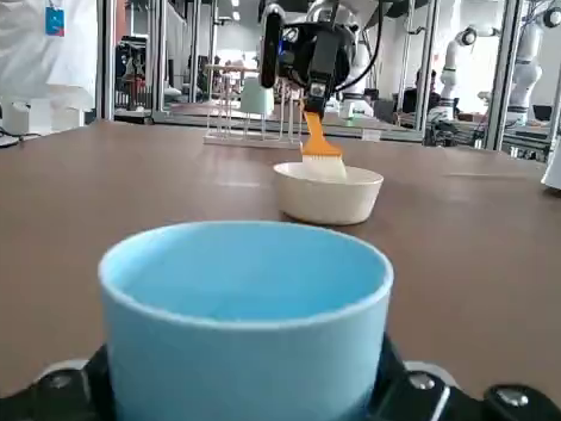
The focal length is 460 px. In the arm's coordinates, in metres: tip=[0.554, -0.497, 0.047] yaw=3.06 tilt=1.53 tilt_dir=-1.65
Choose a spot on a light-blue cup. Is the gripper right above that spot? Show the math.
Light-blue cup: at (245, 327)
Spot straight below the gripper: (256, 325)
Gap right in the image ≈ 0.000 m
Gap up in the image ≈ -0.066 m
Image right, in the arm's axes = (cos(yaw), sin(yaw)) = (cos(3.06), sin(3.06)) = (-0.997, 0.082)
Image up, in the arm's axes = (-sin(yaw), cos(yaw)) = (-0.082, -0.997)
Move = gap right × image right + gap up × image up = 0.000 × (-0.997, 0.082) + (-0.066) × (-0.082, -0.997) = (0.005, 0.066) m
Target = tip + move = (0.554, -0.497) + (0.005, 0.066) = (0.559, -0.431) m
Length of the move = √(0.005² + 0.066²) = 0.066 m
Lined up (within 0.02 m)? 0.066 ≥ 0.02, so no
